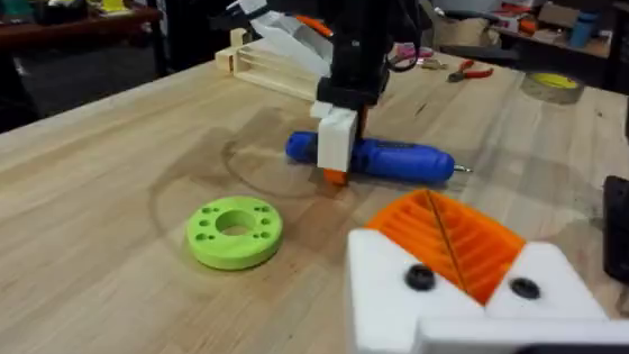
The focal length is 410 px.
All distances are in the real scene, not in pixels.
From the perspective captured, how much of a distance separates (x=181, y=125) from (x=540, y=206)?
482 mm

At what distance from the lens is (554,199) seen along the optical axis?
0.49m

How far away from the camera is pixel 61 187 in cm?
45.8

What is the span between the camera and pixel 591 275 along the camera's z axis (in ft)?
1.26

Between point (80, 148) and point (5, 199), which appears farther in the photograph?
point (80, 148)

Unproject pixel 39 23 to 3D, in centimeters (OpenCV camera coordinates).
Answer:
(-83.7, -47.0, 127.3)

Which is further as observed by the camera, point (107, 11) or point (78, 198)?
point (107, 11)

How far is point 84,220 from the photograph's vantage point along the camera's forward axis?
0.41 metres

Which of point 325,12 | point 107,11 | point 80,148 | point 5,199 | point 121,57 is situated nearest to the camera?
point 325,12

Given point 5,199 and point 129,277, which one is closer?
point 129,277

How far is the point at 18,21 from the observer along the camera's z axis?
50.35 inches

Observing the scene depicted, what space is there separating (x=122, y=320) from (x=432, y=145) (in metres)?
0.44

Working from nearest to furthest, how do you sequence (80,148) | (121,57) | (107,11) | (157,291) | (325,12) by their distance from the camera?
1. (157,291)
2. (325,12)
3. (80,148)
4. (107,11)
5. (121,57)

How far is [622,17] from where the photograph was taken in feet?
4.62

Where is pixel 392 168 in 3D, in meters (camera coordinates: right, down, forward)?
(0.092, -0.011, 0.480)

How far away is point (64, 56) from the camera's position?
9.734ft

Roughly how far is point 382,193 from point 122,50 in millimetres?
3234

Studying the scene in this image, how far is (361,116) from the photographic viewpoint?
1.485 ft

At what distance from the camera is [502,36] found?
185.1cm

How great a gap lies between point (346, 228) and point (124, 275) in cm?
20.9

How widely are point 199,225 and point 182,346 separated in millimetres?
114

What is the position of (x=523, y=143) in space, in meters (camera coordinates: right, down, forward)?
(0.313, -0.050, 0.599)

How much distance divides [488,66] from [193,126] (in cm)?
64.0
